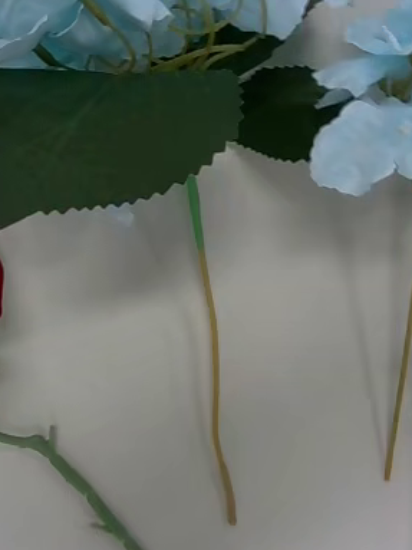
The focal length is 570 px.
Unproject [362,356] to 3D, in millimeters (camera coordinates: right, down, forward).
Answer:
(92, 48, 332)

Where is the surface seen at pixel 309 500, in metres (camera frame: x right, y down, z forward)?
(0.061, 0.133, 0.327)

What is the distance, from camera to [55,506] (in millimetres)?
273

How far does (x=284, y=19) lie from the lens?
0.803 ft

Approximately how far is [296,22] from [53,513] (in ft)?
0.839

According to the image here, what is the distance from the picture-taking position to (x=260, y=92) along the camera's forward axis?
0.279 meters

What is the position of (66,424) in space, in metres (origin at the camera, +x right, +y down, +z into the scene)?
(-0.069, 0.074, 0.271)

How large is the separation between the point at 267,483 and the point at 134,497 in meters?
0.078

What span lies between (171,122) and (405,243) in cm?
21.1

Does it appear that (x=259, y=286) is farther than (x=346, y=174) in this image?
Yes

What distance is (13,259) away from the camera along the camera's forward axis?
257mm

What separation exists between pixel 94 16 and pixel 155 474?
21.6cm

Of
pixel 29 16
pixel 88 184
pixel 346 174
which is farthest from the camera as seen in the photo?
pixel 346 174

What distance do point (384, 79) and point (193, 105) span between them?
10.8 centimetres

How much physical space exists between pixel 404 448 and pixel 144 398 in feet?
0.572

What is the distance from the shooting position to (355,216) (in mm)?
321

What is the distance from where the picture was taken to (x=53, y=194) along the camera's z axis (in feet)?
0.517

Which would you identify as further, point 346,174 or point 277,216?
point 277,216

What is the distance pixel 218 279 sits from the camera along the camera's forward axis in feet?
0.966

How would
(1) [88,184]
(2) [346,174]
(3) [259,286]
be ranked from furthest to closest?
1. (3) [259,286]
2. (2) [346,174]
3. (1) [88,184]

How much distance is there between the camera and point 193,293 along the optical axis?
29.0 cm

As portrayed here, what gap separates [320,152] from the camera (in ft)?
0.757

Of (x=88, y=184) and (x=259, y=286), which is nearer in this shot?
(x=88, y=184)
